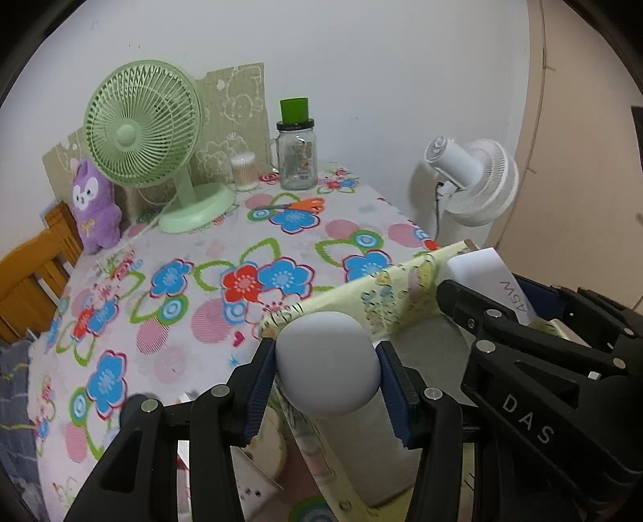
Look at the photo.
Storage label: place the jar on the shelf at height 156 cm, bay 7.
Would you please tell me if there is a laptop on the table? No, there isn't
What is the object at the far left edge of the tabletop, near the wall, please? A purple plush toy
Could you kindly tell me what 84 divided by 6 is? 14
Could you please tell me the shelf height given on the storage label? 156 cm
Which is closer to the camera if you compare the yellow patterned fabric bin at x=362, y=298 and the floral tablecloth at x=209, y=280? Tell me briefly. The closer one is the yellow patterned fabric bin.
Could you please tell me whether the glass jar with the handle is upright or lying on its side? Upright
